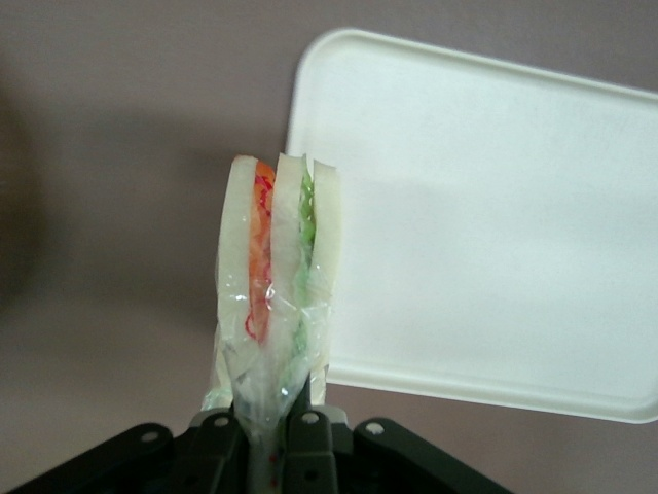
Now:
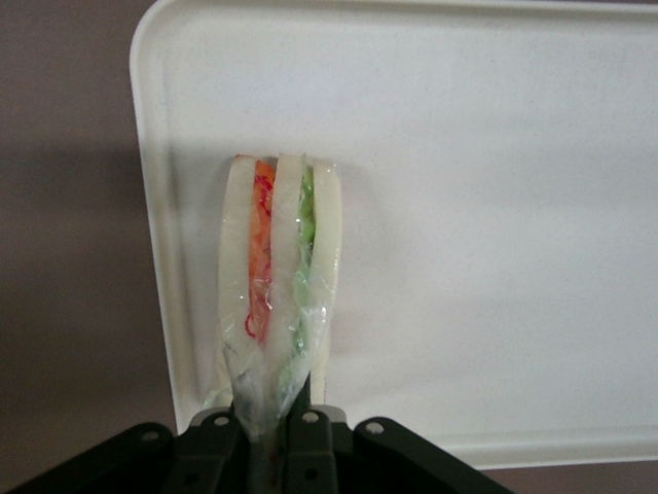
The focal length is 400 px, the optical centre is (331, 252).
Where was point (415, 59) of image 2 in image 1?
[483, 99]
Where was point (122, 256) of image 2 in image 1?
hidden
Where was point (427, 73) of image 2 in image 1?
[489, 110]
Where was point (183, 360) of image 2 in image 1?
hidden
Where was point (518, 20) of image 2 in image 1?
[558, 84]
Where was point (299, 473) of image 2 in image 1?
on the gripper
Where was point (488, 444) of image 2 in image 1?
[479, 386]
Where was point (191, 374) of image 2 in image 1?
hidden
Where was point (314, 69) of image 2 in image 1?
[414, 94]
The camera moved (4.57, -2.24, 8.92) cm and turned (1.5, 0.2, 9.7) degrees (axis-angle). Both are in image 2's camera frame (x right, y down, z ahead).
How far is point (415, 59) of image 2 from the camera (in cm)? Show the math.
Same point in image 1: (483, 99)
Lens distortion: small
Corrected for the turn = (483, 99) rotated by (-1.5, -0.2, -9.7) degrees = (453, 88)
Disparity in x = 453 - 415 = 38 px
Pixels from centre = 453 - 331 = 122 px
Depth = (focal length * move right - pixels from centre * move ahead) / disparity = (400 * 4.57 - 122 * 8.92) / 38 = (1828 - 1088.24) / 38 = 739.76 / 38 = 19.5 cm
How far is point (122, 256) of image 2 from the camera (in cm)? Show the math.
Same point in image 1: hidden, so can't triangulate
Depth ≈ 21.2 cm
